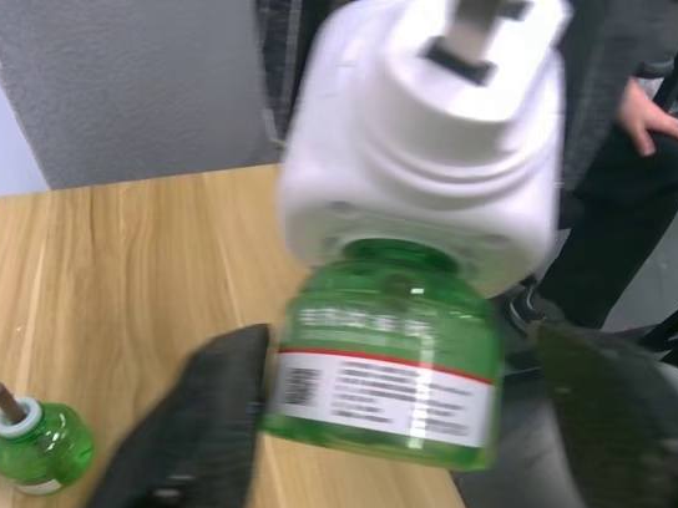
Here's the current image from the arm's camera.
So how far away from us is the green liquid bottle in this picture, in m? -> about 0.074 m
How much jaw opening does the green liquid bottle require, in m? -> about 0.037 m
